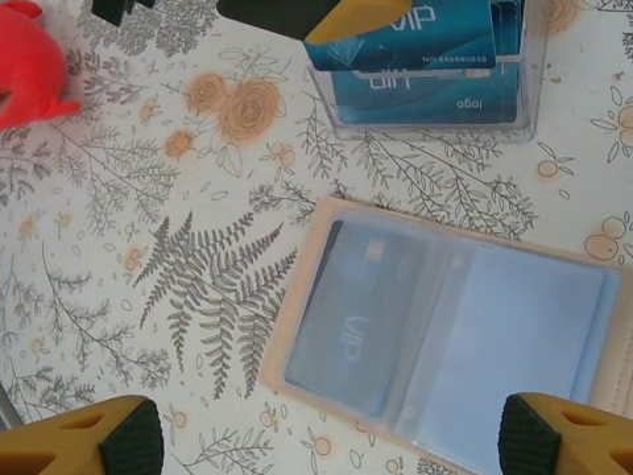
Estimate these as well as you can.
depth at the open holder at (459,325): 23 cm
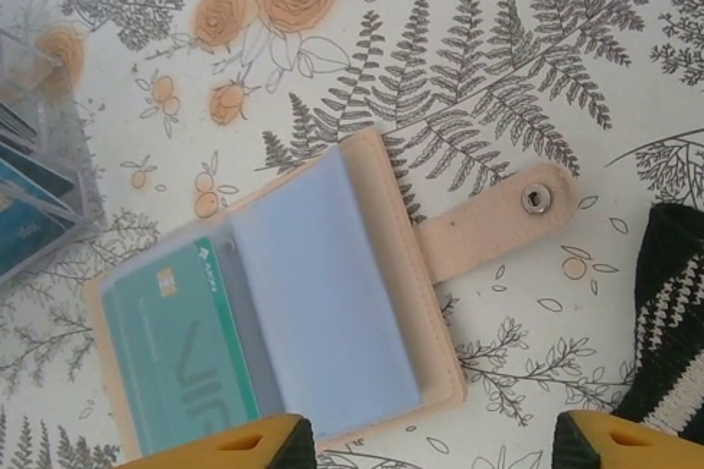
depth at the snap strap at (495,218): 19 cm
